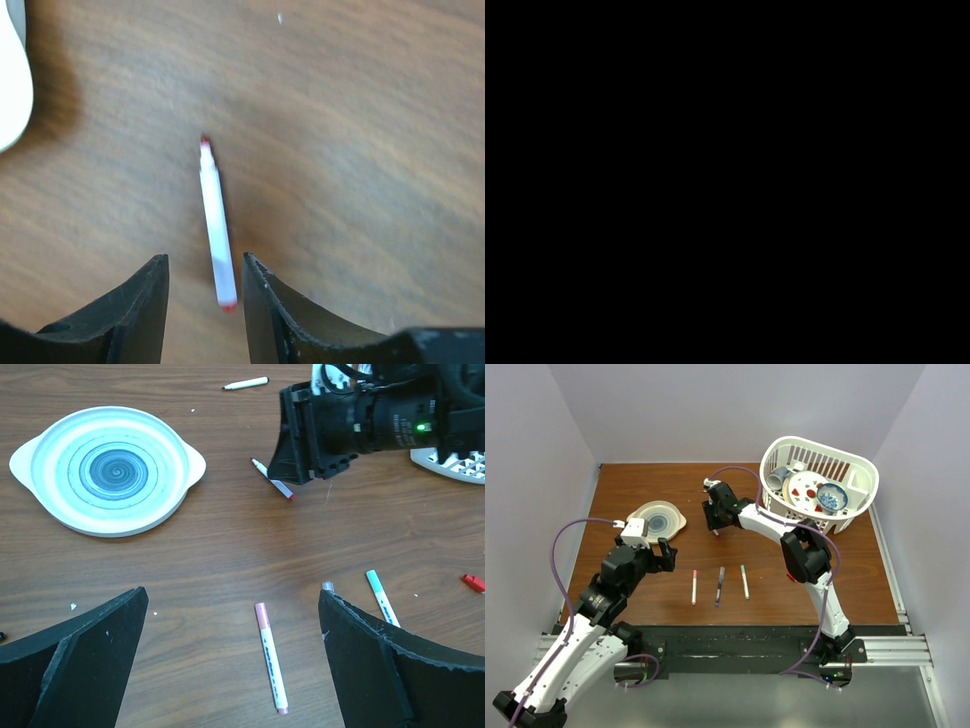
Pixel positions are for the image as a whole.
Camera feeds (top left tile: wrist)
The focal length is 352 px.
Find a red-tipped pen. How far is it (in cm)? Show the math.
Pixel: (216, 223)
Edge pixels: (204, 135), (229, 310)
Span in the image = √((229 − 204)² + (310 − 135)²) = 177 px
Physical span ≈ 9.1 cm
Distance from the camera = focal length × physical span / span in the image = 352 × 9.1 / 177 = 18.1 cm
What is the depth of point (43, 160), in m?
0.188
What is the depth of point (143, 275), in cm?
11.7
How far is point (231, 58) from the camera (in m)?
0.163
